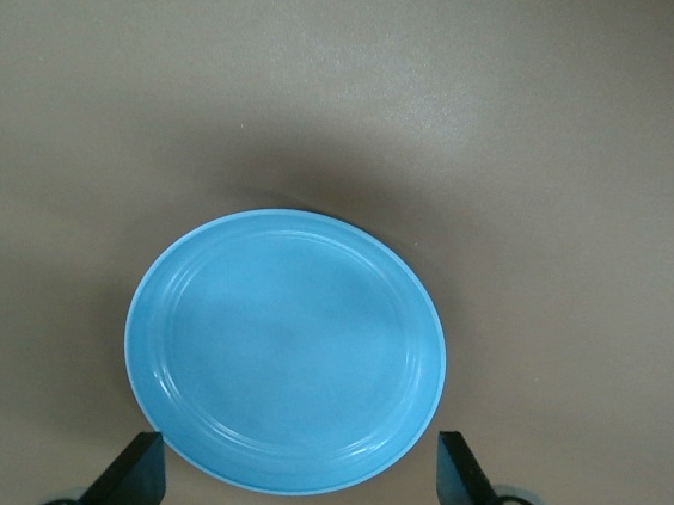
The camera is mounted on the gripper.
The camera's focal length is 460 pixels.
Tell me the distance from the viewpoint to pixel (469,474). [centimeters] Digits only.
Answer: 12
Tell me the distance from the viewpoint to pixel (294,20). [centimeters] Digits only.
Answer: 25
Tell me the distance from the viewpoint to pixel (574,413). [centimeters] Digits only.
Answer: 32
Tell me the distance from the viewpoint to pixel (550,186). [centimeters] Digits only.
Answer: 27
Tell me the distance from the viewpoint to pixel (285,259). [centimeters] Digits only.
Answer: 28
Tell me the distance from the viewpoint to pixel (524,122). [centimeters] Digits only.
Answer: 26
